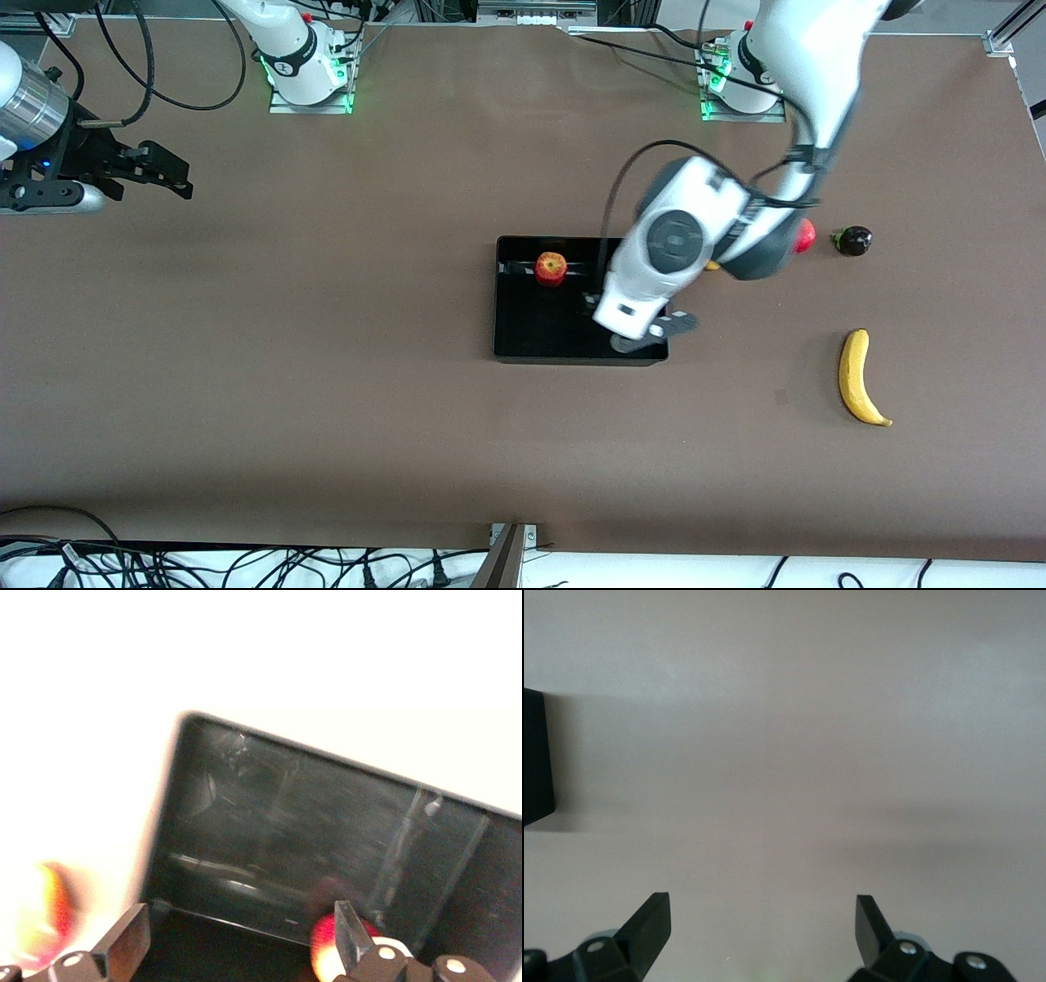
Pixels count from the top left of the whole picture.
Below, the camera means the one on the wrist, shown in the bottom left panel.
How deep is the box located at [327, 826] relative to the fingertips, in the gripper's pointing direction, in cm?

16.6cm.

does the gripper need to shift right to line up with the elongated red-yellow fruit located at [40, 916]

No.

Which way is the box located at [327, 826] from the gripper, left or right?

Right.

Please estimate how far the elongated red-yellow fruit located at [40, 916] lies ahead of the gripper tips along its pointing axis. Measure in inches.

6.1in.

